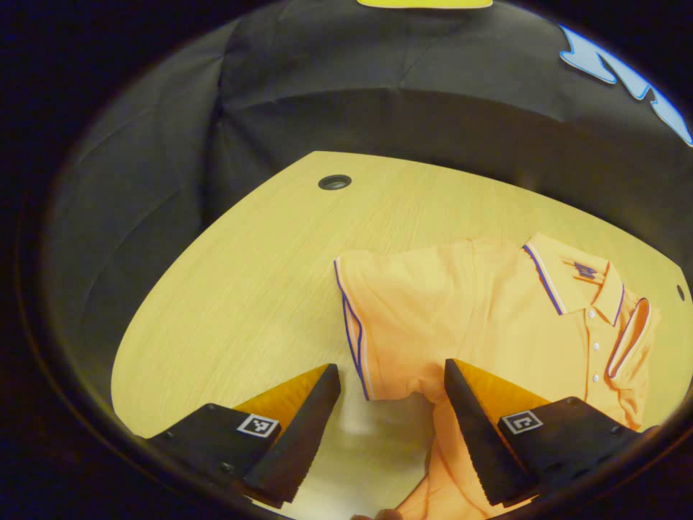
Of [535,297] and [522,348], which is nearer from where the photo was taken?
[522,348]

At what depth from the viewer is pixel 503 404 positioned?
6.8 cm

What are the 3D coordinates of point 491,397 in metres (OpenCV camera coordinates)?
(0.067, 0.078, 0.077)

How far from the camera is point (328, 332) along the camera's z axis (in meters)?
0.19

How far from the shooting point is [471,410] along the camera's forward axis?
0.241ft

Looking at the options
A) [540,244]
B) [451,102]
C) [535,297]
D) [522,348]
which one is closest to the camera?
[522,348]

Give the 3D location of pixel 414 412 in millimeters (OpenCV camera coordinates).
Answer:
(43, 127, 129)

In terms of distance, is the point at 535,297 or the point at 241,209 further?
the point at 241,209

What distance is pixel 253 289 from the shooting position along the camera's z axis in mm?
229

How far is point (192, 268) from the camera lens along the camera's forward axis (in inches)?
10.57

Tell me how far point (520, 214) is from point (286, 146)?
578 millimetres

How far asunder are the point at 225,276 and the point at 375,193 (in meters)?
0.25

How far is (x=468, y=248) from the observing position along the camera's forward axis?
24.3 centimetres

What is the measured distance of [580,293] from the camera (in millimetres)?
166

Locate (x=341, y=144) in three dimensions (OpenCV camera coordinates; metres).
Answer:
(-0.025, -0.304, 0.481)

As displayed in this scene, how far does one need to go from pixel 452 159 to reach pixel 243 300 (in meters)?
0.45

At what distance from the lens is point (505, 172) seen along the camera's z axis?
1.147 ft

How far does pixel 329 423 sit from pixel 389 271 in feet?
0.55

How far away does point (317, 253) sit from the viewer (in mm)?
257

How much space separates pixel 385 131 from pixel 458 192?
0.22 m

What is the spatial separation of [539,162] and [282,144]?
0.62 m

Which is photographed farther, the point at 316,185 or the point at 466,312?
the point at 316,185

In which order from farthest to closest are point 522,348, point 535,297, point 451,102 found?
point 451,102 → point 535,297 → point 522,348
